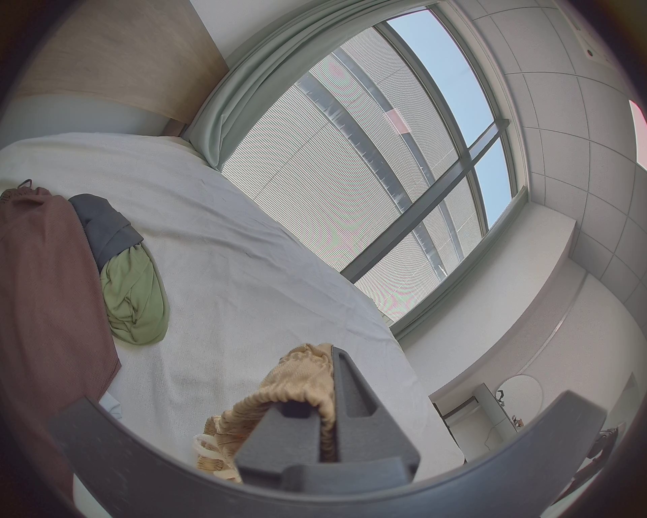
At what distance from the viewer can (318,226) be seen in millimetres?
1321

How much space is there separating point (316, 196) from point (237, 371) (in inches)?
45.43

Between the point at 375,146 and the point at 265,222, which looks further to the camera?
the point at 375,146

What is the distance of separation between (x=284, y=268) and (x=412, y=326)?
71.18 inches

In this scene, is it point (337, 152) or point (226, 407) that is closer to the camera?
point (226, 407)

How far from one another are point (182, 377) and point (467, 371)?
2.351 m

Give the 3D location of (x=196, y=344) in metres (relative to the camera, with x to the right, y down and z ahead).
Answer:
(-0.194, 0.131, 0.216)

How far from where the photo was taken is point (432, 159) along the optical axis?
126.4 cm

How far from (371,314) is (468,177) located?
5.455 ft

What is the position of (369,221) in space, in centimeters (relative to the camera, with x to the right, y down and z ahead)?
(39.2, -31.8, 142.4)

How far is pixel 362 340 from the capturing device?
2.379ft

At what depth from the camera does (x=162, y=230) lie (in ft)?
0.946

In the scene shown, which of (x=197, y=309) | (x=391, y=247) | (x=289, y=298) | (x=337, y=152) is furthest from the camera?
(x=391, y=247)

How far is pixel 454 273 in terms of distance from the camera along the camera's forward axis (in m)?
1.682

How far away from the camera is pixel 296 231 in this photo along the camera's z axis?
1292mm

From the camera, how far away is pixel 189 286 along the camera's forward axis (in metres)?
0.278

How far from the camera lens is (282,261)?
2.310ft

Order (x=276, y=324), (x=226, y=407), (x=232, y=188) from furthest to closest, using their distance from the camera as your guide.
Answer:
(x=232, y=188), (x=276, y=324), (x=226, y=407)

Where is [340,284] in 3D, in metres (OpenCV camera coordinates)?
(0.116, 0.165, 1.152)

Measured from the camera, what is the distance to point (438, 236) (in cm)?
154.9

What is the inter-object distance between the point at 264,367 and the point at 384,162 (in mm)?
1439

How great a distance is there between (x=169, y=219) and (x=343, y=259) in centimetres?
134.0
